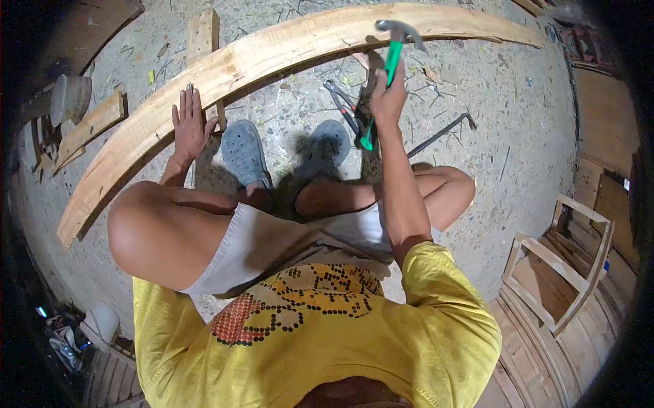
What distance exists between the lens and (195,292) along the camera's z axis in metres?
0.234

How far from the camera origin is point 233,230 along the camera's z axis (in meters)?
0.294

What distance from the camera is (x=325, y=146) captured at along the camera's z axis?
1.716 ft

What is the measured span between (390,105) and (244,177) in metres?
0.378

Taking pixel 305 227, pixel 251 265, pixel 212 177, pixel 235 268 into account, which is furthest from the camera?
pixel 212 177

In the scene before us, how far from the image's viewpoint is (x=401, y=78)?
0.366 meters

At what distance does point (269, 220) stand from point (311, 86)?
0.403 metres

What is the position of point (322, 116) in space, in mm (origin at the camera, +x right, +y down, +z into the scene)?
(-12, -242, 569)

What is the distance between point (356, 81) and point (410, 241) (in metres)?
0.472

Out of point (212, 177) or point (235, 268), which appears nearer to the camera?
point (235, 268)

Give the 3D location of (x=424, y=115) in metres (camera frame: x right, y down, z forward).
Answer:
(0.325, -0.286, 0.605)

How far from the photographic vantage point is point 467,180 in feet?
1.509

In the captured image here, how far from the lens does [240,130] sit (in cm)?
49.5

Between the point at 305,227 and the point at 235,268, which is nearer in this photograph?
the point at 235,268

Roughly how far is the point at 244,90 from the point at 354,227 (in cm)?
48.1

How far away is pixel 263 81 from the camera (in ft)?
1.662

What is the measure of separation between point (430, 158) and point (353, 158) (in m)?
0.287

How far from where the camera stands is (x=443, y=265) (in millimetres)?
278

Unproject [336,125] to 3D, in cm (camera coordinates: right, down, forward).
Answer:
(2.4, -20.1, 53.2)

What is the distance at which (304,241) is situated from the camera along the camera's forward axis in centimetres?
43.0

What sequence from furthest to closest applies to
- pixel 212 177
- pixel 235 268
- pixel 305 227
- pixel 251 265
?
1. pixel 212 177
2. pixel 305 227
3. pixel 251 265
4. pixel 235 268

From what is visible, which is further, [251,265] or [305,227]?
[305,227]

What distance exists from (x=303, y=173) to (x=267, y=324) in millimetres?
412
